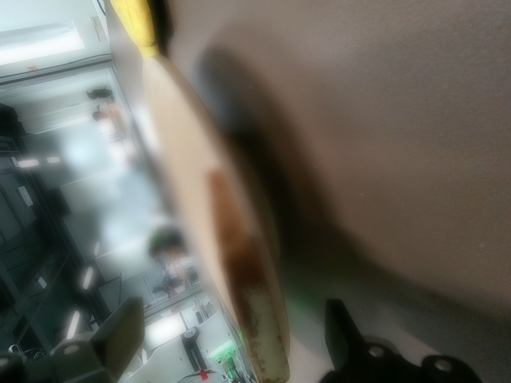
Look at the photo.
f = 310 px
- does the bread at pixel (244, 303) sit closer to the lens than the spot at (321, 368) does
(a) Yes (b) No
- a
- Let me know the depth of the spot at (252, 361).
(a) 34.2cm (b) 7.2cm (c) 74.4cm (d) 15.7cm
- d
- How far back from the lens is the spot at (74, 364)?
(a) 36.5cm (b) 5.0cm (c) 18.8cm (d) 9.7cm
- d
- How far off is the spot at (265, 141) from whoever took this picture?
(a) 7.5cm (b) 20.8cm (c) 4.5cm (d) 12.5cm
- b
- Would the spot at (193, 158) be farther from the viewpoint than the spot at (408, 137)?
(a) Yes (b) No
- a
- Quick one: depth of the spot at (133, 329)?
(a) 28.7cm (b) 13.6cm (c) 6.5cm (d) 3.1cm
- b
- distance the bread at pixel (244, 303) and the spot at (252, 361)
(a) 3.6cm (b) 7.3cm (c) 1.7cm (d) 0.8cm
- a
